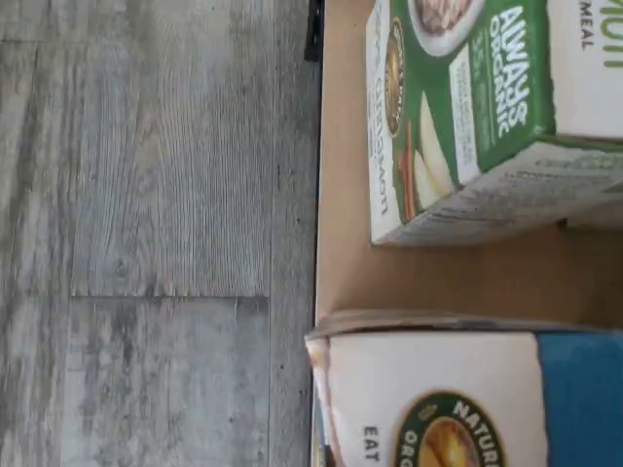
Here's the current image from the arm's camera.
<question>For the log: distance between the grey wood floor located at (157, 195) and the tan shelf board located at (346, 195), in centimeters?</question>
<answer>About 14.7 centimeters apart.</answer>
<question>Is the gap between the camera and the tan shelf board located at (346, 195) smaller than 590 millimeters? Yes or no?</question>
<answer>Yes</answer>
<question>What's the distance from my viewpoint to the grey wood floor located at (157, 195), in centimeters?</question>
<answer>It's about 40.5 centimeters away.</answer>
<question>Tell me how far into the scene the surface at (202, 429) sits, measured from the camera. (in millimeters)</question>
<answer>About 385 millimeters from the camera.</answer>
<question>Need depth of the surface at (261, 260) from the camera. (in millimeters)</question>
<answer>About 402 millimeters.</answer>
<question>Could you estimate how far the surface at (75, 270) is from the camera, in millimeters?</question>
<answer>Roughly 394 millimeters.</answer>
